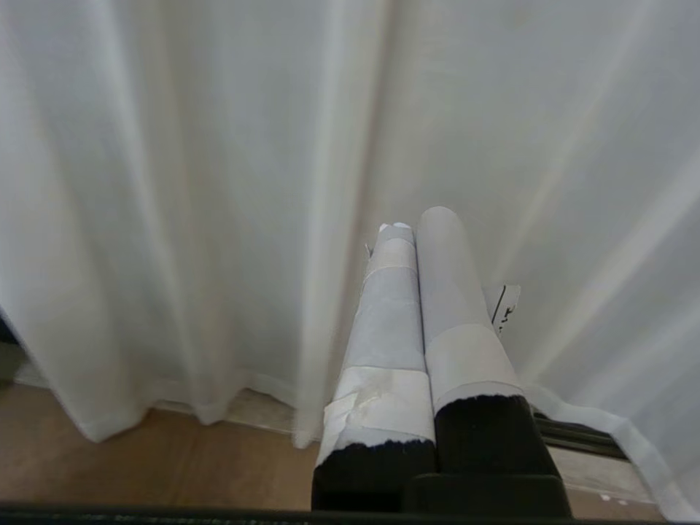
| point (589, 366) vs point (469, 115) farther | Point (589, 366) |
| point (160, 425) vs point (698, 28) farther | Point (160, 425) |
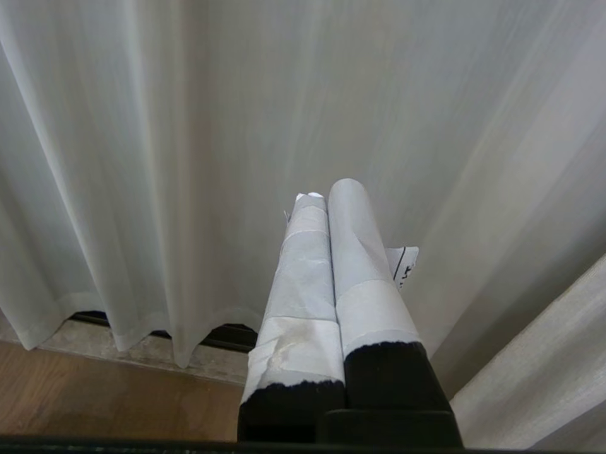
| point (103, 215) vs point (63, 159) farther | Point (103, 215) |
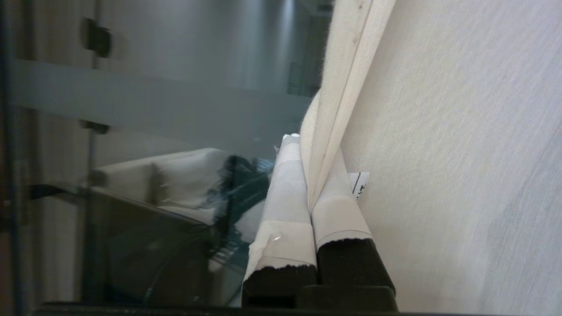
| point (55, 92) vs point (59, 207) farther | Point (59, 207) |
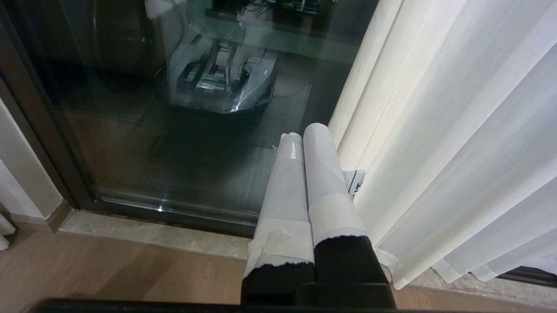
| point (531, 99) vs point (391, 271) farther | Point (391, 271) |
